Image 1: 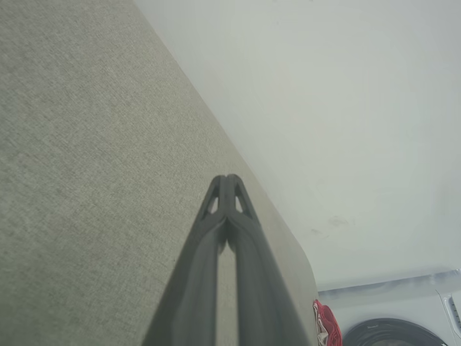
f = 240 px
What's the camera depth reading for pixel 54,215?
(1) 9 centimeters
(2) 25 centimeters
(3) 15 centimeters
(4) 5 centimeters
(3) 15 centimeters
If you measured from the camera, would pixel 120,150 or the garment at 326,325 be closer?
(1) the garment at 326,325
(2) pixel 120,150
(2) pixel 120,150
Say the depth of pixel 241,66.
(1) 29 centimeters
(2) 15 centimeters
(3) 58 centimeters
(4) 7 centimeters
(3) 58 centimeters
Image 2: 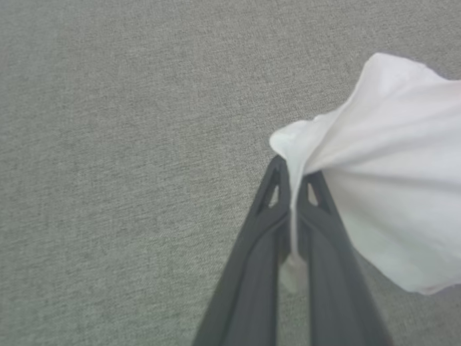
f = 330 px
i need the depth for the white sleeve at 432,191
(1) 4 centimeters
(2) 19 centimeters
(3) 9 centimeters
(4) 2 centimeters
(3) 9 centimeters
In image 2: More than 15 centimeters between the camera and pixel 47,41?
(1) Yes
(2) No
(1) Yes
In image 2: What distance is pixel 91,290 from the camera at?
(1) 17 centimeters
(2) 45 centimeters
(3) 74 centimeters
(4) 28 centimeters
(1) 17 centimeters
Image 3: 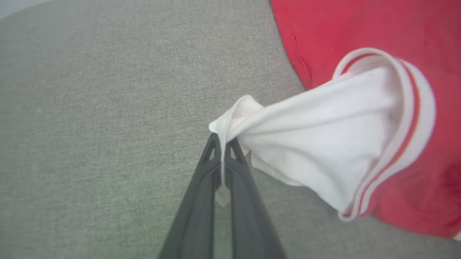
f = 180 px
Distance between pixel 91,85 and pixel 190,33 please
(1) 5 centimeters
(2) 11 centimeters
(2) 11 centimeters
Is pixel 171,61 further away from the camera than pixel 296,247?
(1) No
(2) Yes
(2) Yes
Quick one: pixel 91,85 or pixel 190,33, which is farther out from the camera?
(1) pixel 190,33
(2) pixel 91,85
(1) pixel 190,33
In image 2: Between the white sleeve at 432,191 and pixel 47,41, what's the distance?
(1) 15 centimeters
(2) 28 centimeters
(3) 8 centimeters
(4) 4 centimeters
(2) 28 centimeters
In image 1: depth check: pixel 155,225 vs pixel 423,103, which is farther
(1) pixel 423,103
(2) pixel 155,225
(1) pixel 423,103
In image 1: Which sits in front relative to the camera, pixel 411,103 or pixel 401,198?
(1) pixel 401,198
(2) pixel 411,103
(2) pixel 411,103
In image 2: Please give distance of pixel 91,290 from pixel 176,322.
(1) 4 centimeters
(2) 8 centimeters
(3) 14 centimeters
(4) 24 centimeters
(1) 4 centimeters
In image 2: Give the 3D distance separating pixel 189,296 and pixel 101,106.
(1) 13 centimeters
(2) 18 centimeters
(1) 13 centimeters
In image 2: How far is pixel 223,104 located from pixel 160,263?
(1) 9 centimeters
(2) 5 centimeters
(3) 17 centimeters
(1) 9 centimeters
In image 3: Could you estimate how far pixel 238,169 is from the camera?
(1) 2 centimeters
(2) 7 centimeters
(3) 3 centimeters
(2) 7 centimeters
